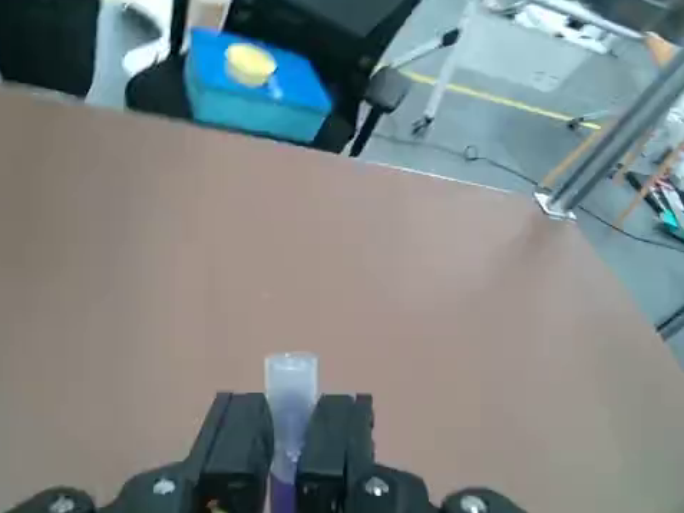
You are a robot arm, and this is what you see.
Where in the image can you see a blue box? Write skip for anything that's not in the picture.
column 255, row 82

Compared with the spot at pixel column 251, row 328, is the spot at pixel column 678, row 191 closer to the camera? True or false?
false

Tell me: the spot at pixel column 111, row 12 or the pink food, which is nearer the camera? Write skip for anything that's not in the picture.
skip

Say which is more distant from the camera: the spot at pixel column 615, row 422 or the spot at pixel column 366, row 29.
the spot at pixel column 366, row 29

